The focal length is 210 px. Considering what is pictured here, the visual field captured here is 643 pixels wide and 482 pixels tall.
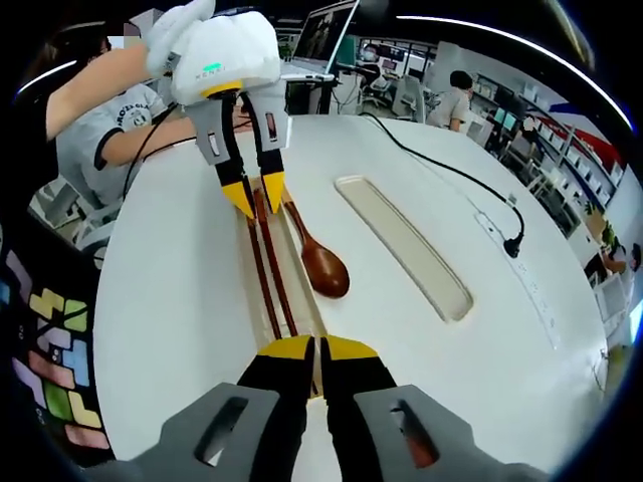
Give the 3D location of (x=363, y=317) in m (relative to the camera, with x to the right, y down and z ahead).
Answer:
(0.039, 0.068, 0.175)

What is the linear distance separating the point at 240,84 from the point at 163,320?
0.644 ft

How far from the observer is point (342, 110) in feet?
5.238

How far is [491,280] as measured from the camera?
0.700 feet

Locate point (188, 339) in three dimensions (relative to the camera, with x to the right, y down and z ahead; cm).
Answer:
(-11.1, 8.4, 14.0)

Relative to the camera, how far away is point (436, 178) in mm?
360

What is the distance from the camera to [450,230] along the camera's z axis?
0.265 metres

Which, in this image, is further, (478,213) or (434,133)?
(434,133)

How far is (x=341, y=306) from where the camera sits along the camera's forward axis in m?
0.180

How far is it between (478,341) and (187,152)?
54.7 cm

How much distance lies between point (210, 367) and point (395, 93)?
13.710 feet

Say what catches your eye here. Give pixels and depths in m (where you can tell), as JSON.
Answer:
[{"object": "case", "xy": [249, 281], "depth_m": 0.181}, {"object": "spoon", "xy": [324, 269], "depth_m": 0.185}, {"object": "chopsticks", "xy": [275, 270], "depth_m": 0.190}, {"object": "black cable", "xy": [452, 171]}]

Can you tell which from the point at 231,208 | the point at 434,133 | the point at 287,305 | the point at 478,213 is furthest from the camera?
the point at 434,133

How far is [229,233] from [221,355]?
13.0cm

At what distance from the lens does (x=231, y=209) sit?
0.241m

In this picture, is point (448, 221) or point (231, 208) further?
point (448, 221)

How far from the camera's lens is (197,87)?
8.1 cm

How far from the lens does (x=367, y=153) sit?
1.247ft
